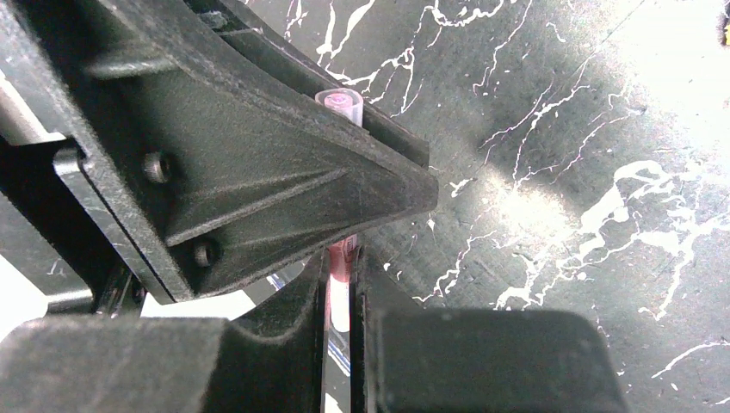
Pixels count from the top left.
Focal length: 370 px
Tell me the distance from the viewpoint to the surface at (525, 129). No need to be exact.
About 0.22 m
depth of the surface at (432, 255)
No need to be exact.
About 0.27 m
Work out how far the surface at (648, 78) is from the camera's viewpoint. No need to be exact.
About 0.18 m
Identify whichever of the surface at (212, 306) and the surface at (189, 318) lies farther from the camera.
The surface at (212, 306)
